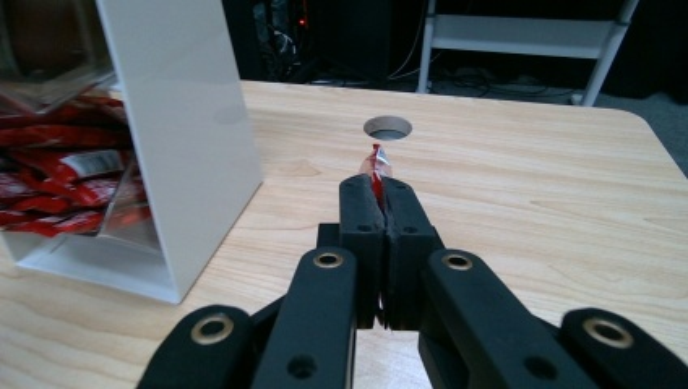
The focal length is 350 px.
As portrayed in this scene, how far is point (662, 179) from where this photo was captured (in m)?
0.289

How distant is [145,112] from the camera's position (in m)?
0.172

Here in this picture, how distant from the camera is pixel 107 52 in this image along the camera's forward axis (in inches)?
6.21

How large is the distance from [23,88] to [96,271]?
0.505 feet

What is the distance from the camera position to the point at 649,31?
1.530 m

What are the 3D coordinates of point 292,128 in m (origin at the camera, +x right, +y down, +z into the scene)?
(-0.053, -0.069, 0.374)

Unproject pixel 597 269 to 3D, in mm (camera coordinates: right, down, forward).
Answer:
(164, 49, 225)

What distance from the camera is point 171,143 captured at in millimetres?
193

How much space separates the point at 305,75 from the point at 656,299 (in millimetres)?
1866

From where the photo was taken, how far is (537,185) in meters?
0.290

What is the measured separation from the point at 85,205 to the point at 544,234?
277 mm

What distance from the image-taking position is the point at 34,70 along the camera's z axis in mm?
137

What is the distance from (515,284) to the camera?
22.0cm

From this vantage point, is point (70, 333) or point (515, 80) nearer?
point (70, 333)

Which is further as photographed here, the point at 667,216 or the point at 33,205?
the point at 667,216

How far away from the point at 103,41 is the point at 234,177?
0.400ft
